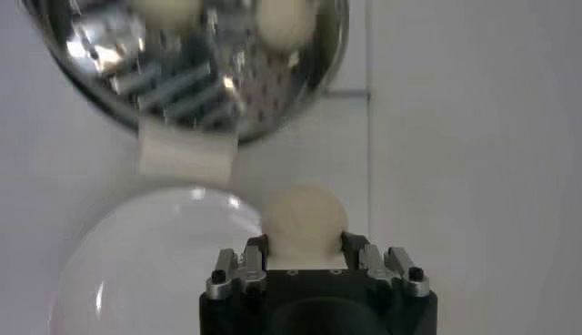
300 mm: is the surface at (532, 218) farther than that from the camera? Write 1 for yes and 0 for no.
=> 1
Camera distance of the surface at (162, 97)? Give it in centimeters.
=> 31.0
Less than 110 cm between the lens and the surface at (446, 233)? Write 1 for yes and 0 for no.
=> 1
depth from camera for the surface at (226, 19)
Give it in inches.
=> 13.6
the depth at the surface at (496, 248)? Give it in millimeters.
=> 700
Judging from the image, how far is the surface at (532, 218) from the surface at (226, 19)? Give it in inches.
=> 33.3
